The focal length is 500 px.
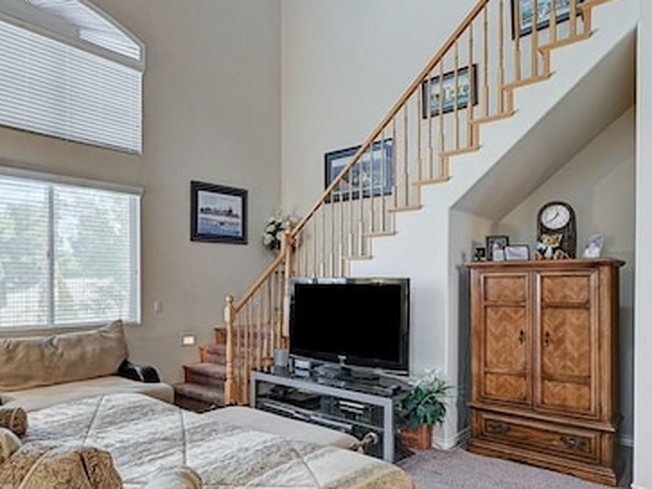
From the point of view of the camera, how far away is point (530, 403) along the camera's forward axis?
3.77m

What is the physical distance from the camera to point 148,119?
5.03 metres

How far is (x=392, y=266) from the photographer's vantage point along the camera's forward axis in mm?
4403

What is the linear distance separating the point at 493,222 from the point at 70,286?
12.8 feet

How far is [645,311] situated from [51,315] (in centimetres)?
440

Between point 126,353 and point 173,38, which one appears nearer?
point 126,353

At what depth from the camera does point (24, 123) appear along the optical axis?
159 inches

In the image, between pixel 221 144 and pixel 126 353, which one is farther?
pixel 221 144

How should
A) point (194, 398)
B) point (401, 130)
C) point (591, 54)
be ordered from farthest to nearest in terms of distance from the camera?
point (401, 130)
point (194, 398)
point (591, 54)

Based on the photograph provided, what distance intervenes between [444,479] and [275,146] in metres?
4.45

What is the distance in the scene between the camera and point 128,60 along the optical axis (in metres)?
4.86

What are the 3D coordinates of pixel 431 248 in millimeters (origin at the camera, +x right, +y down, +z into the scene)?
(811, 52, 4209)

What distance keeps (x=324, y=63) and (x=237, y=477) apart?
5.58 meters

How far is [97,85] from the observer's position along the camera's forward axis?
182 inches

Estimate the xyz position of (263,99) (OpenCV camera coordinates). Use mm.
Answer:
(-835, -1796, 6373)

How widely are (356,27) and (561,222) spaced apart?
129 inches

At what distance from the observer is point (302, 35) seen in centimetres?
652

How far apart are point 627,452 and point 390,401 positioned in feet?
6.37

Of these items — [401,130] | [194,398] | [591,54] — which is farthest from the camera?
[401,130]

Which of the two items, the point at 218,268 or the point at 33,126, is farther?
the point at 218,268

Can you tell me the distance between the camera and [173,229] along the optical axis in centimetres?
515

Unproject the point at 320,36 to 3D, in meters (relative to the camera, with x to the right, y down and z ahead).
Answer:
(-0.13, -2.50, 6.36)

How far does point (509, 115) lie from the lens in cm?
393
